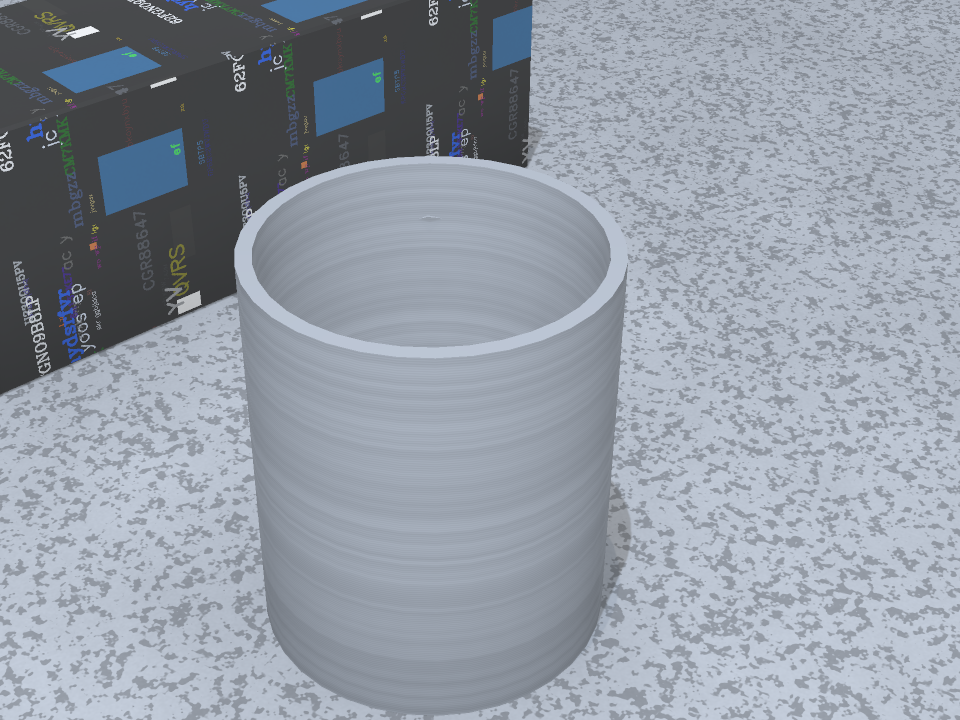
Depth of the mug at <432, 452> from the viewer?
[A] 0.145 m [B] 0.428 m [C] 0.734 m [D] 0.249 m

D

depth check: pixel <256, 371> vs pixel <61, 458>, which is farther
[A] pixel <256, 371> [B] pixel <61, 458>

B

1 m — is pixel <618, 19> closer than that to the camera?
[A] No [B] Yes

B

